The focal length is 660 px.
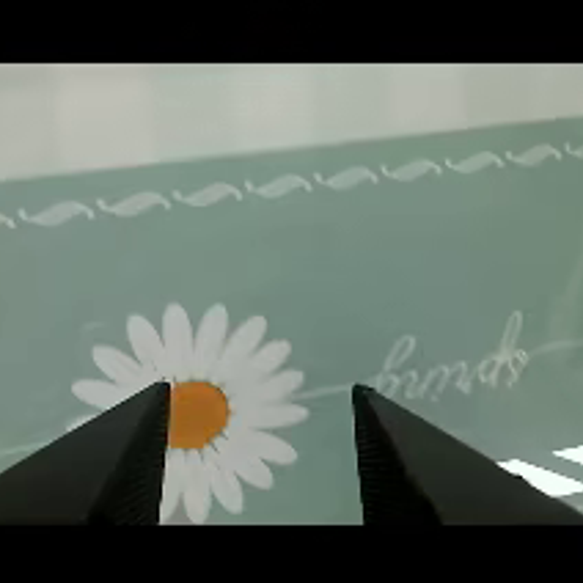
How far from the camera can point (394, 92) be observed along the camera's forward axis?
1.098 ft

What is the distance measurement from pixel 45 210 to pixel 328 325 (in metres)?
0.150

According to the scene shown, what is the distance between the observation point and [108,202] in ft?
1.007

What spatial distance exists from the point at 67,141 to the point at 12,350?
101 mm

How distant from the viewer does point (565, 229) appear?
0.374 metres

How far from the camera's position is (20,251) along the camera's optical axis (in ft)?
0.984

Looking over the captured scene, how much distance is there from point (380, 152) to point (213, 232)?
0.095 meters

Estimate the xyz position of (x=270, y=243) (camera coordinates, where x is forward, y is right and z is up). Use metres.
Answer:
(0.331, -0.010, 0.024)

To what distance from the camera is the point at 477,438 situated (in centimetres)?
38.3

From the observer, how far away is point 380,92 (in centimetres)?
33.3

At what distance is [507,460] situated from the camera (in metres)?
0.391

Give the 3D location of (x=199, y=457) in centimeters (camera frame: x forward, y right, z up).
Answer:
(33.8, -4.8, -8.6)

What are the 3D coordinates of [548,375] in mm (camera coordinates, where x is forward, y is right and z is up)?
(388, 150, -49)

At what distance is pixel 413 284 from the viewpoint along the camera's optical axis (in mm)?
355

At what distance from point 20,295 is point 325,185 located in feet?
0.512

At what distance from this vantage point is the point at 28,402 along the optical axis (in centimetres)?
31.1

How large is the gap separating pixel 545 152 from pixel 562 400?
14.5 centimetres
